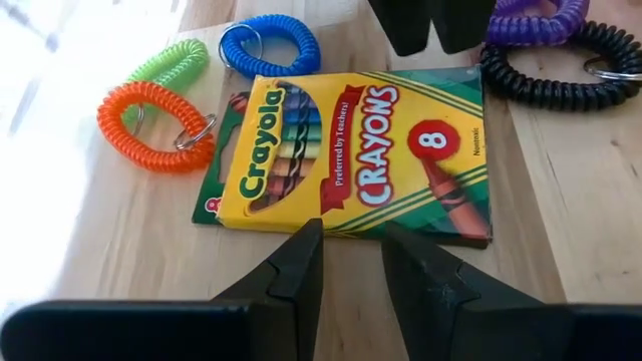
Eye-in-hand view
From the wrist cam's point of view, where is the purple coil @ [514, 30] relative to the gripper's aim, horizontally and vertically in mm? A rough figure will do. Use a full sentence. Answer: Lining up the fingers on the purple coil @ [514, 30] means moving them 64 millimeters right and 68 millimeters up.
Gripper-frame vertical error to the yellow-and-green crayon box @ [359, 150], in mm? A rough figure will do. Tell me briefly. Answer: Move 24 millimeters up.
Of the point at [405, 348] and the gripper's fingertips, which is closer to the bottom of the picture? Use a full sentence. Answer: The point at [405, 348] is closer to the bottom edge than the gripper's fingertips.
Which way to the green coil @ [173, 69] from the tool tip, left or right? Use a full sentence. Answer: Relative to my fingers, the green coil @ [173, 69] is on my left.
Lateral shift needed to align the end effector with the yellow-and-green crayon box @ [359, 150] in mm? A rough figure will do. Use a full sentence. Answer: The arm's lateral step to align the jaws with the yellow-and-green crayon box is 4 millimeters right.
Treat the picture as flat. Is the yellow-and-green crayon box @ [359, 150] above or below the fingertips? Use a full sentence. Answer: In the picture, the yellow-and-green crayon box @ [359, 150] is above the fingertips.
